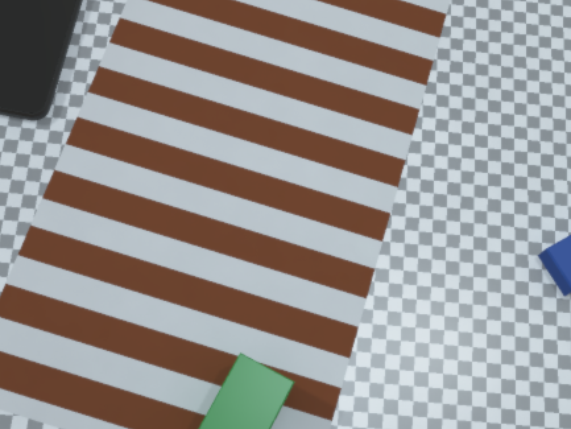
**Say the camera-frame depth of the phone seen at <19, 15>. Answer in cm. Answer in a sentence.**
Measured from the camera, the phone seen at <19, 15> is 58.4 cm away.

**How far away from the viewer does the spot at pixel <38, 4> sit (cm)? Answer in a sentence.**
The camera is separated from the spot at pixel <38, 4> by 58.7 cm.

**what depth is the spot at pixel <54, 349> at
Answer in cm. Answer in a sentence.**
The camera sees the spot at pixel <54, 349> at a depth of 52.6 cm.

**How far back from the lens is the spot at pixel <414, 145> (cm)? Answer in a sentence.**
The spot at pixel <414, 145> appears at a camera distance of 57.9 cm.

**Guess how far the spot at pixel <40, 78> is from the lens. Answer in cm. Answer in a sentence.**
The camera depth at the spot at pixel <40, 78> is 57.0 cm.

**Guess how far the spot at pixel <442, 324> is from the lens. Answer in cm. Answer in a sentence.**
Looking through the camera, the spot at pixel <442, 324> is about 54.3 cm away.

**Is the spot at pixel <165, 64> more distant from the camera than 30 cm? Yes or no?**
Yes

